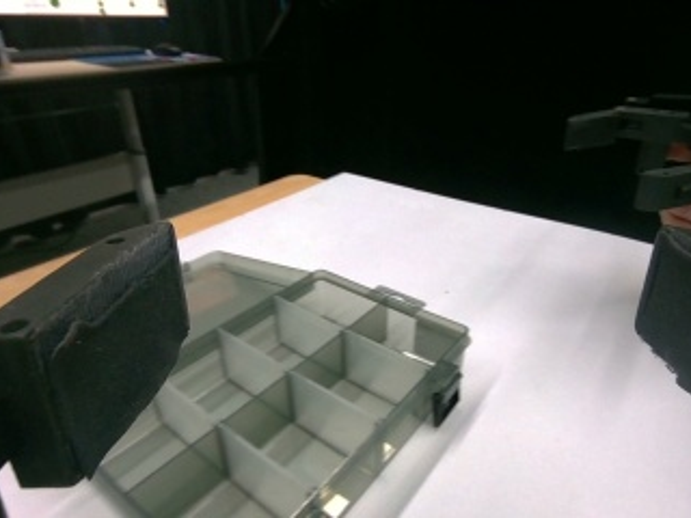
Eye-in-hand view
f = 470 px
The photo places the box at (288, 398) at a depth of 10.8 in.
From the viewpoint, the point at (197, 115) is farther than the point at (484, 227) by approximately 82.8 in.
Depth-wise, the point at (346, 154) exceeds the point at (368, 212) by 32.3 in.
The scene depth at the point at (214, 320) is 14.6 in.
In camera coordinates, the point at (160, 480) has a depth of 8.5 in.
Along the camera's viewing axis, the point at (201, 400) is 12.0 in out.
